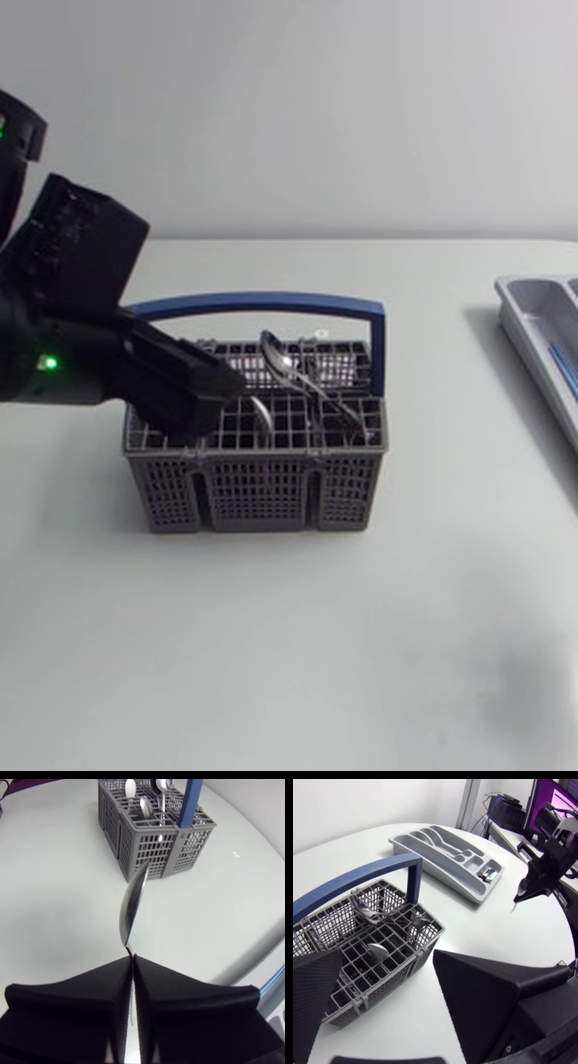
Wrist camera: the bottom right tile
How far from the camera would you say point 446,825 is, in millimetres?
Close to 1191mm.
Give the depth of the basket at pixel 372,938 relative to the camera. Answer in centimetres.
That's 22.3cm.
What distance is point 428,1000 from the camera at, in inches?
Maybe 12.3in.
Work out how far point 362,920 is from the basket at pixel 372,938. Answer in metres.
The distance is about 0.032m.
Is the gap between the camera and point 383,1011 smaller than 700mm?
Yep.
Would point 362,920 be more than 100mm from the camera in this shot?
Yep.
